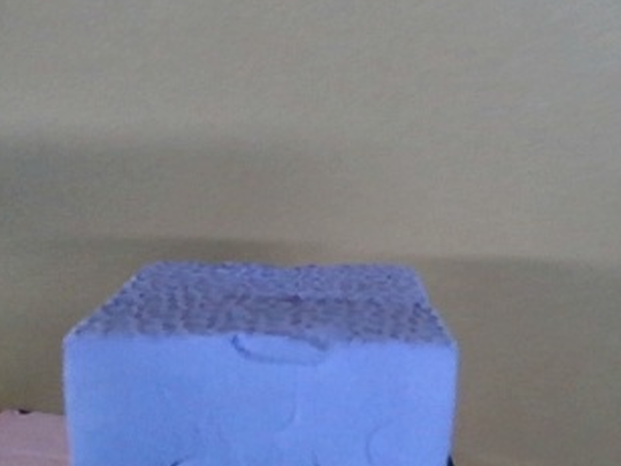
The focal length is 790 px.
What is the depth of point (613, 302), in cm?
23.9
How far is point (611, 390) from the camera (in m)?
0.242
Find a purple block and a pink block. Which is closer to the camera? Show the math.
Purple block: at (261, 410), depth ≈ 11.2 cm
Pink block: at (19, 458), depth ≈ 23.1 cm
Depths: 11.2 < 23.1
Closer to the camera: purple block
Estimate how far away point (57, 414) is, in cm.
26.4
